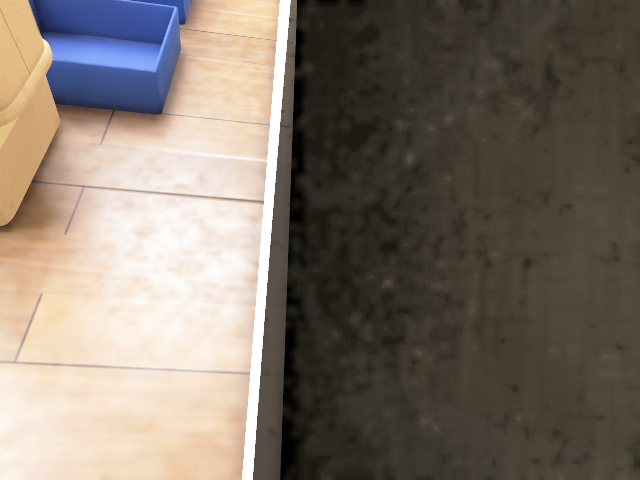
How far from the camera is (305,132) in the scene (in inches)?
33.32

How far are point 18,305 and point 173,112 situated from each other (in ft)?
2.051

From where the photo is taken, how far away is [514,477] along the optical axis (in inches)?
4.41

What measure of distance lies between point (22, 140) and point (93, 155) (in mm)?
171

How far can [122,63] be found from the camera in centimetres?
139.5

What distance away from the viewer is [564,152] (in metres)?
0.103

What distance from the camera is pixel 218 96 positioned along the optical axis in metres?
1.380

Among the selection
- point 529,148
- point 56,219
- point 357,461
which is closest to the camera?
point 529,148

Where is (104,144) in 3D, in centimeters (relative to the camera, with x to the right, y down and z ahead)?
(-51.9, -23.0, 120.4)

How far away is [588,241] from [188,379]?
0.869 meters

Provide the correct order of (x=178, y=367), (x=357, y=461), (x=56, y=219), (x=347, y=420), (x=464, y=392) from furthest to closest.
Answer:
(x=56, y=219) > (x=178, y=367) > (x=347, y=420) > (x=357, y=461) > (x=464, y=392)

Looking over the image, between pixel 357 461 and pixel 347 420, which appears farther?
pixel 347 420

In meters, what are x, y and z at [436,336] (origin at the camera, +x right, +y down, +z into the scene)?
(0.039, 0.032, 0.166)

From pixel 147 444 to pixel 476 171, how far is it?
2.662 feet

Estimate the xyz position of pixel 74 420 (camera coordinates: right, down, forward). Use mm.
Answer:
(-398, 292, 810)

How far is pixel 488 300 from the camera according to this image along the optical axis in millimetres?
131

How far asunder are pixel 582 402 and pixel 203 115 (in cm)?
133.0

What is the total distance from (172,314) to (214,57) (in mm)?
875

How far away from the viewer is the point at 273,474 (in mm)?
802

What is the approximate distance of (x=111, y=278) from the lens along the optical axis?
98.1 cm

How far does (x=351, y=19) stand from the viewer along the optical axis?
417mm

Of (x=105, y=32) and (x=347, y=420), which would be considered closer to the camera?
(x=347, y=420)

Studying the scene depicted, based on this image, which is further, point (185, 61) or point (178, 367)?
point (185, 61)
